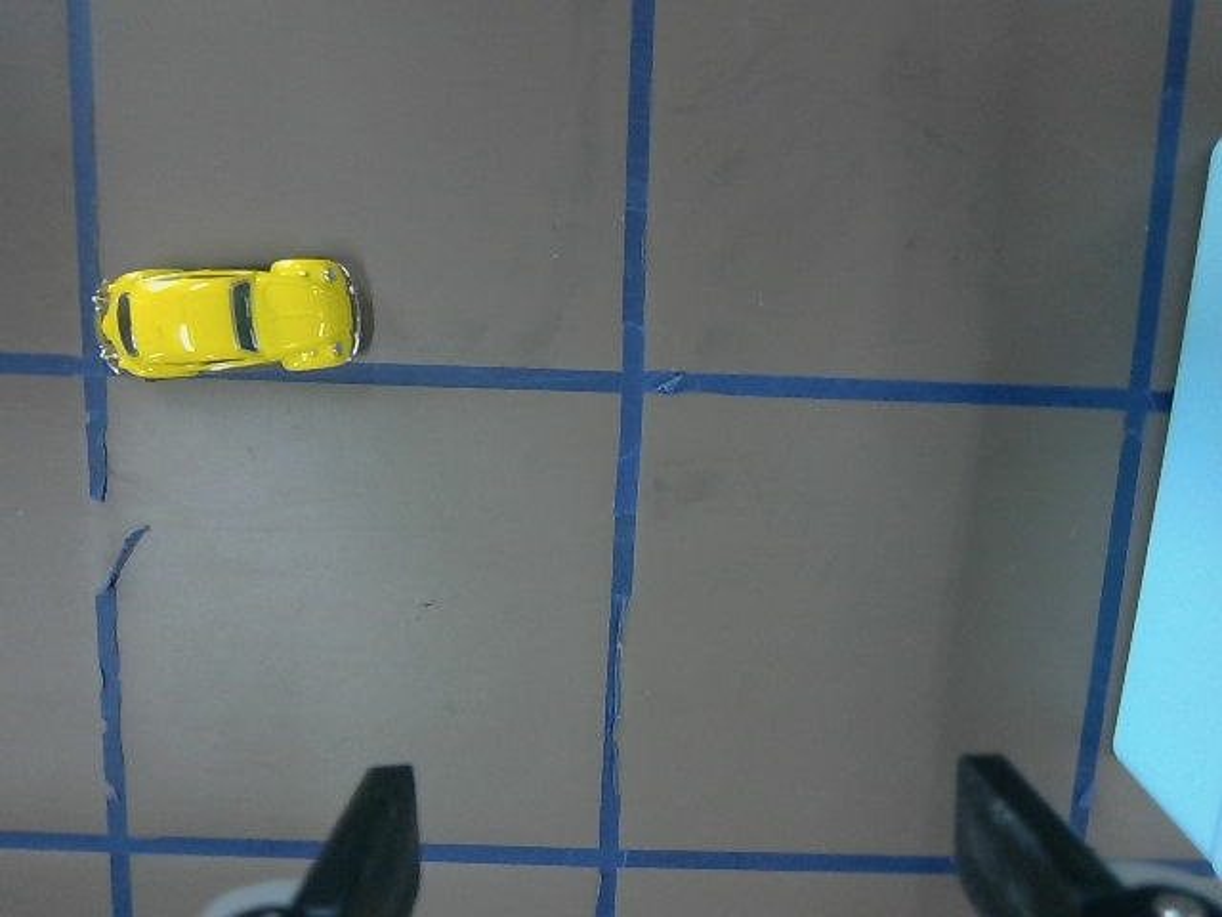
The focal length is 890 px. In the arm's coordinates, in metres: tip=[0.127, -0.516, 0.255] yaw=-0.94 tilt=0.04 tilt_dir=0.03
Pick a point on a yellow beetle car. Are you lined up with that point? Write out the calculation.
Yellow beetle car: pixel (172, 323)
Going straight down, the gripper lands at: (630, 535)
Error right in the picture ≈ -0.188 m
Error up in the picture ≈ 0.102 m
Picture right, in the arm's axes = (cos(yaw), sin(yaw)) = (cos(-0.94), sin(-0.94)) = (0.590, -0.808)
Picture up, in the arm's axes = (-sin(yaw), cos(yaw)) = (0.808, 0.590)
Move = error right * picture right + error up * picture up = -0.188 * (0.590, -0.808) + 0.102 * (0.808, 0.590) = (-0.029, 0.212) m
Target = tip + move = (0.127, -0.516) + (-0.029, 0.212) = (0.098, -0.304) m
Distance to move = sqrt((-0.029)^2 + 0.212^2) = 0.214 m
Lined up (within 0.02 m)? 0.214 >= 0.02, so no
